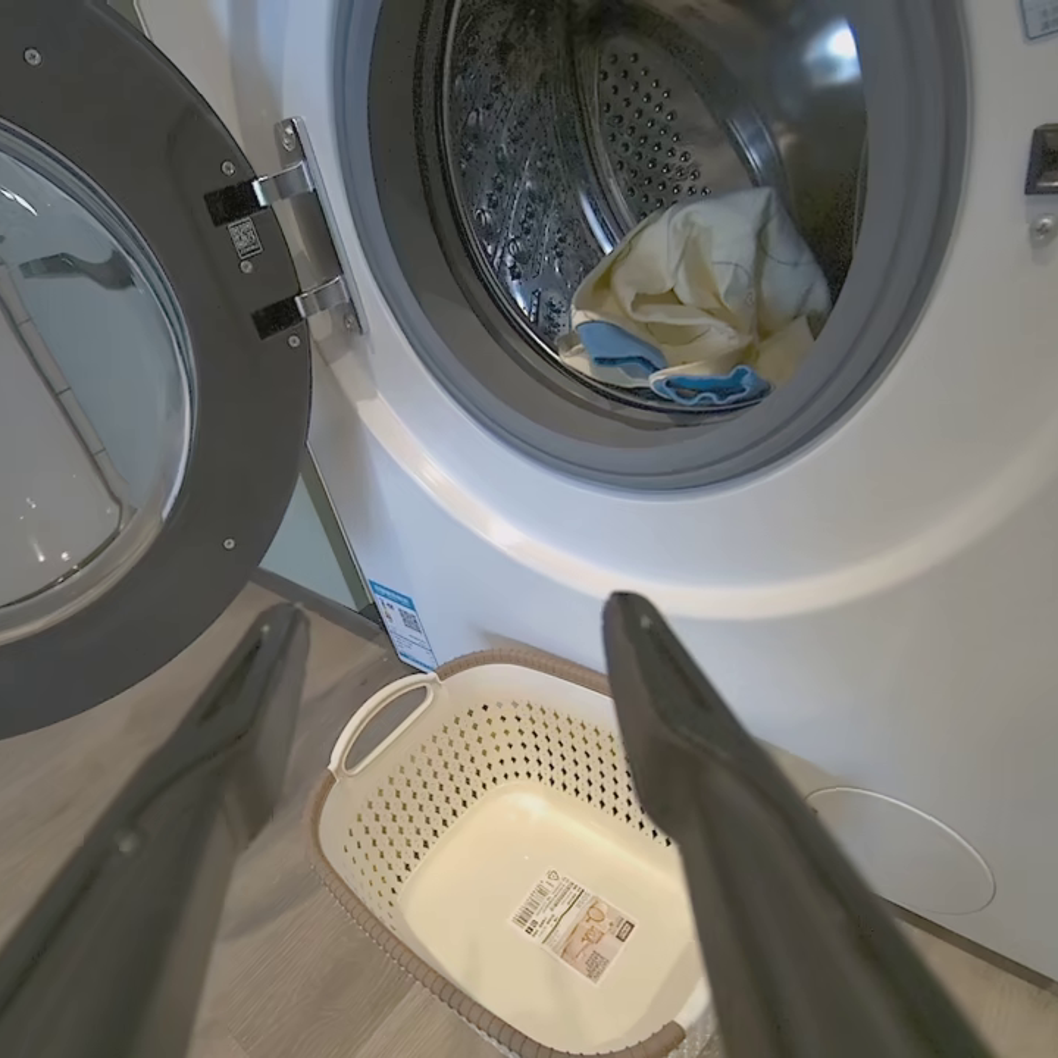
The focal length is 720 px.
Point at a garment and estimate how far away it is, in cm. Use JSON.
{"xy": [704, 299], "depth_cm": 48.0}
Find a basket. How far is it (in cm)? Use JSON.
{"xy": [495, 857], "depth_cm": 57.9}
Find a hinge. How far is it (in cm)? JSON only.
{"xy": [325, 299], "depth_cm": 48.1}
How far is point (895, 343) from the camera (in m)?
0.282
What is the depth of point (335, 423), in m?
0.576
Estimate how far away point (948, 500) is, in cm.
29.2
